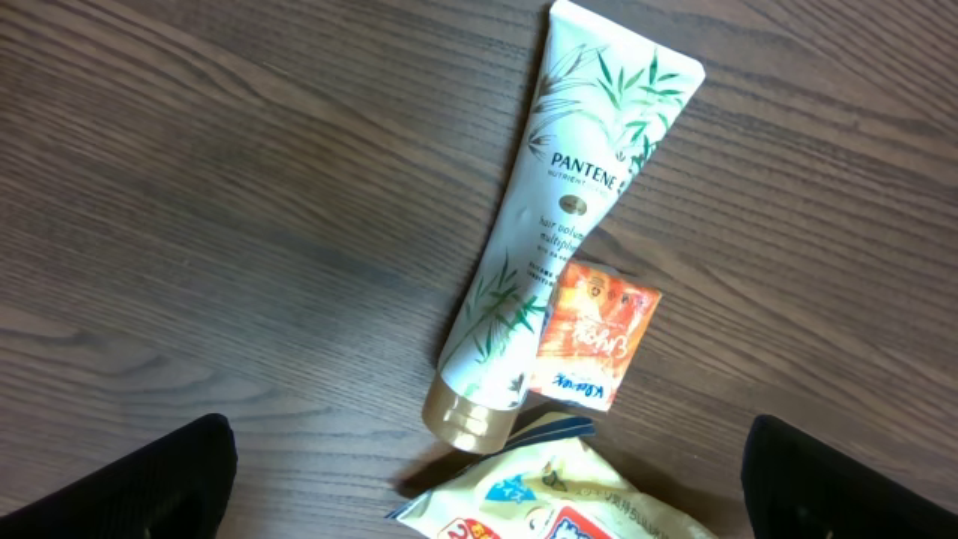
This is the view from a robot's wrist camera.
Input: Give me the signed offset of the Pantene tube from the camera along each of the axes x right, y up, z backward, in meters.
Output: 0.060, 0.082, -0.212
